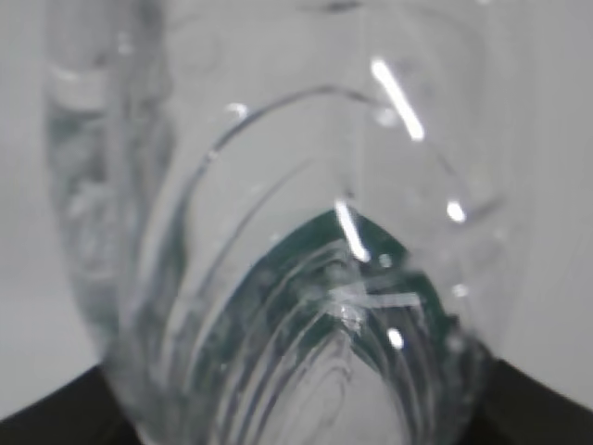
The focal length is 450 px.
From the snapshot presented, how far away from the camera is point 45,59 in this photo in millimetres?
260

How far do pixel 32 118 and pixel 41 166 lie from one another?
0.095 feet

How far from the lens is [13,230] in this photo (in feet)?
0.882

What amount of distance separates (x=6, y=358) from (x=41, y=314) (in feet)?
0.103

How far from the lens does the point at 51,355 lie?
318mm

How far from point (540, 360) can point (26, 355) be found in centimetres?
33.2

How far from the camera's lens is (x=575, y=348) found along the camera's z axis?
284mm

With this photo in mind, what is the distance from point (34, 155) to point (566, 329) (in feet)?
1.114

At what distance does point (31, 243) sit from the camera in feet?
0.922

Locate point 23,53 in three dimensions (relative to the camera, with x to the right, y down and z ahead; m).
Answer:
(-0.149, -0.083, 0.248)

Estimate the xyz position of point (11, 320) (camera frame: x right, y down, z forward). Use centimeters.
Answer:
(-17.8, 7.0, 28.4)

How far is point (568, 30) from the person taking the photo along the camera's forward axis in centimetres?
29.5

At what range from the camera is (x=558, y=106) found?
294 mm

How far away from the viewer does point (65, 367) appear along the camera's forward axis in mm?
329

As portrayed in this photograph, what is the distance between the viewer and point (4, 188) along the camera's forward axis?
25.8 centimetres

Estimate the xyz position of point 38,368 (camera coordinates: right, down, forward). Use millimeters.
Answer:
(-176, 110, 311)

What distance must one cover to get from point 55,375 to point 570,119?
0.384 metres
